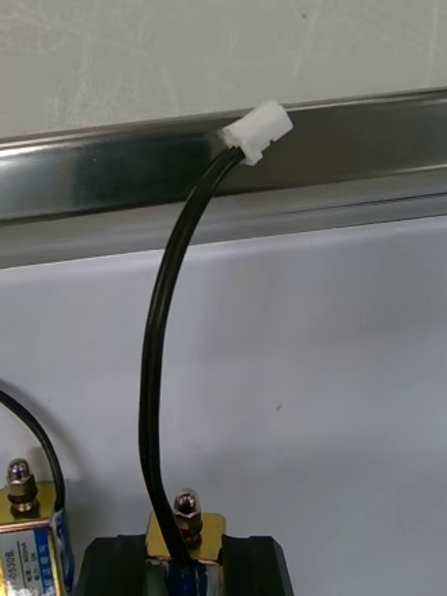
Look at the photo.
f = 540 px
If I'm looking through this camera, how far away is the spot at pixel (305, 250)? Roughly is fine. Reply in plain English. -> The spot at pixel (305, 250) sits about 0.11m away.
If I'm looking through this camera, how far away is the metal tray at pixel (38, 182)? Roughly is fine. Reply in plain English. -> The metal tray at pixel (38, 182) sits about 0.08m away.
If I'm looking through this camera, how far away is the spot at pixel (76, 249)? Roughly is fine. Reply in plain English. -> The spot at pixel (76, 249) sits about 0.10m away.
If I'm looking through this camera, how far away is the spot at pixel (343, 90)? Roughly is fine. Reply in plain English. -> The spot at pixel (343, 90) sits about 0.11m away.
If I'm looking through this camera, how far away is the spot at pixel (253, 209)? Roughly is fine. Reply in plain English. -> The spot at pixel (253, 209) sits about 0.09m away.
